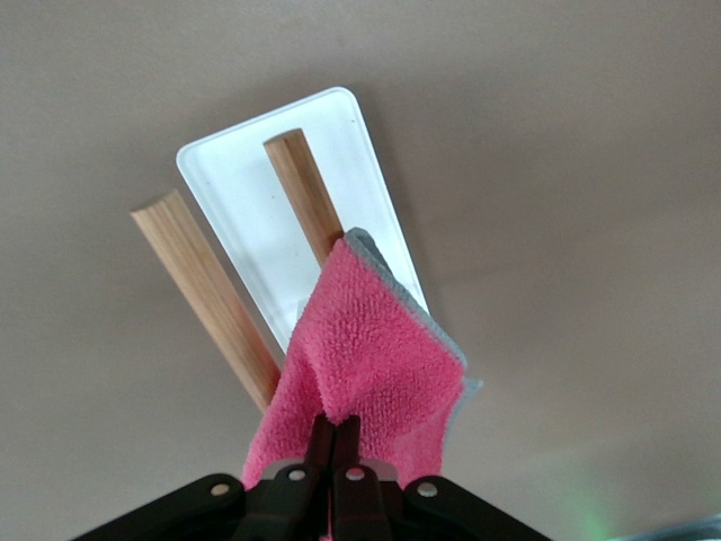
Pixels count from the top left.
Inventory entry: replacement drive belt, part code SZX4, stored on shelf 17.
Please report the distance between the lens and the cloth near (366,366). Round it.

16 centimetres

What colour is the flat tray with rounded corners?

White

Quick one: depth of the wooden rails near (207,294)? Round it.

14 centimetres

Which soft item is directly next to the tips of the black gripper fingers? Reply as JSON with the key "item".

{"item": "cloth"}

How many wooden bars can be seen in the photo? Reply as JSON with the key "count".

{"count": 2}

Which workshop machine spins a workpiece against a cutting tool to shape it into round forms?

A lathe

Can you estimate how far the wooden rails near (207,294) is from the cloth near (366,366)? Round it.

6 centimetres

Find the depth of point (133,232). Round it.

26 centimetres

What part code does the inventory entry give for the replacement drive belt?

SZX4

